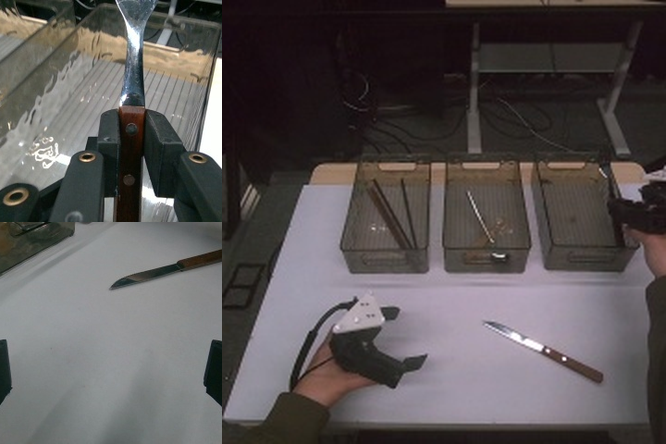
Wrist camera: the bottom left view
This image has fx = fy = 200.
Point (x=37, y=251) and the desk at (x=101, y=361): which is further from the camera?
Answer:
point (x=37, y=251)
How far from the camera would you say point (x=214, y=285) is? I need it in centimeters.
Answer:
approx. 25.6 centimeters
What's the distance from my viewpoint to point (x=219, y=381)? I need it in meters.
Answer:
approx. 0.080 meters
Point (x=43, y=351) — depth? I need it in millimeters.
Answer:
approx. 150 millimeters
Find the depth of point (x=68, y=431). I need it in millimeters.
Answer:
approx. 118 millimeters
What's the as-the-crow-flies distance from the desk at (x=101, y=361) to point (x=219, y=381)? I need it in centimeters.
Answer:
approx. 8.9 centimeters
